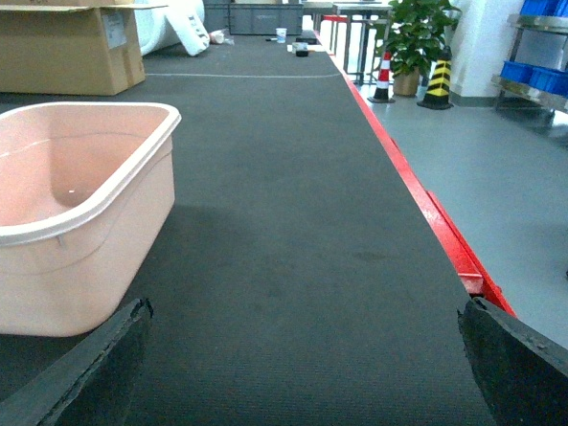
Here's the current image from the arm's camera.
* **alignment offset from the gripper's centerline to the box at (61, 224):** left 16 cm; down 7 cm
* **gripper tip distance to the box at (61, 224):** 23 cm
